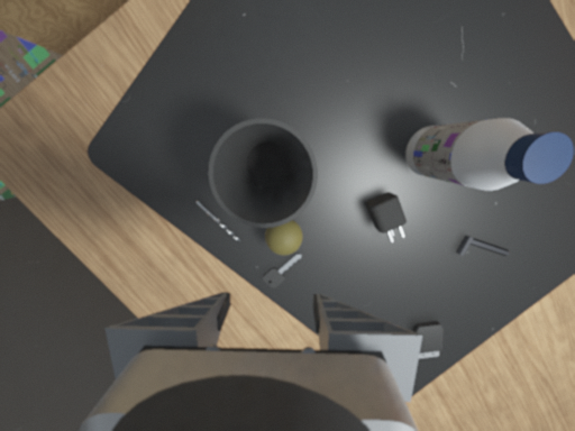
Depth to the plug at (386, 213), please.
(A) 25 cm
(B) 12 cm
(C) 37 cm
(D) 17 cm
(A)
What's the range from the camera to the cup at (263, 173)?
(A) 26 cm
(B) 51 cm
(A)
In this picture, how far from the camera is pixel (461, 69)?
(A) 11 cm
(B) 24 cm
(B)
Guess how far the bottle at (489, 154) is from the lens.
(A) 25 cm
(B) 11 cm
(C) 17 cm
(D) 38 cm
(C)
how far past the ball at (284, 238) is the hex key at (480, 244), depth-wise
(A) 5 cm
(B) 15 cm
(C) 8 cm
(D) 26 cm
(A)
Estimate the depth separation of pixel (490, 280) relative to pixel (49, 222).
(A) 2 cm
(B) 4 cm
(B)
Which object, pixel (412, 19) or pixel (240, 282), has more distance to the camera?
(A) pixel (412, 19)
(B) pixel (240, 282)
(B)
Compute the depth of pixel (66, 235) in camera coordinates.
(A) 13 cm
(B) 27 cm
(B)
